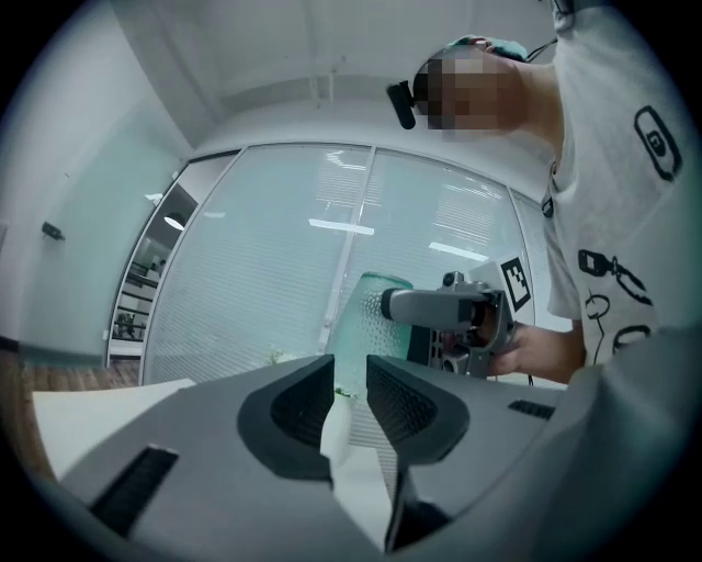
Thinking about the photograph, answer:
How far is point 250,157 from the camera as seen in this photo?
1.046 meters

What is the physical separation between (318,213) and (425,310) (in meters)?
0.843

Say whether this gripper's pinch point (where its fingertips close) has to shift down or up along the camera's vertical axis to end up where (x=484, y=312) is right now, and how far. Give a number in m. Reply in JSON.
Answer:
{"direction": "up", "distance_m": 0.021}

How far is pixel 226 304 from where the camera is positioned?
0.680m

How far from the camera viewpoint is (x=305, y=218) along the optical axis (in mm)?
825

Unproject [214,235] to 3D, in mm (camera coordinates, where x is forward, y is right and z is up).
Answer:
(807, -829, 261)

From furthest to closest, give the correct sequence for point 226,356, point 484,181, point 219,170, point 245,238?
point 219,170 > point 484,181 > point 245,238 > point 226,356

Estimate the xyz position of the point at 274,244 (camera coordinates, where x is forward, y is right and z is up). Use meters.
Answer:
(0.778, -0.393, 0.174)

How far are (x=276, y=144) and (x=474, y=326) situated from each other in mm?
1674

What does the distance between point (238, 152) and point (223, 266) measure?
48.00 inches

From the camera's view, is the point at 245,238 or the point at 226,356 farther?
the point at 245,238

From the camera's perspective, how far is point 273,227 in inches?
31.91

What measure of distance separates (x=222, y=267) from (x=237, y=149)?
123.7 cm

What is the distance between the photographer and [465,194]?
0.914 meters

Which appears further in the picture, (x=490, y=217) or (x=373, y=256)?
(x=490, y=217)

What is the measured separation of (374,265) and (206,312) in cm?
86.8

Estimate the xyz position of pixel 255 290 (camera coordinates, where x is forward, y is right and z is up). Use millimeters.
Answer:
(703, -454, -53)

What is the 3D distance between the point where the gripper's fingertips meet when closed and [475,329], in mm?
114

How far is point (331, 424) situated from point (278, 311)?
19.00 inches

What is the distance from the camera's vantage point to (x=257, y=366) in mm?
597

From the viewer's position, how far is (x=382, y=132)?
3.665 ft

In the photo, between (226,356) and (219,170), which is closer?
(226,356)

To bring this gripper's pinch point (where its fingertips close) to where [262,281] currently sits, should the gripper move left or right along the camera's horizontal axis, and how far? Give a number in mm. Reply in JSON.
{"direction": "left", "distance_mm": 428}

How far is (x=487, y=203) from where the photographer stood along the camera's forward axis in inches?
35.49

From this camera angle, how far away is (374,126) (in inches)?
45.30

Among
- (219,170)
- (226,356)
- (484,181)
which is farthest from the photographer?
(219,170)

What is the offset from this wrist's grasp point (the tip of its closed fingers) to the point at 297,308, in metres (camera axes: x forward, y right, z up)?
(0.569, -0.243, -0.075)
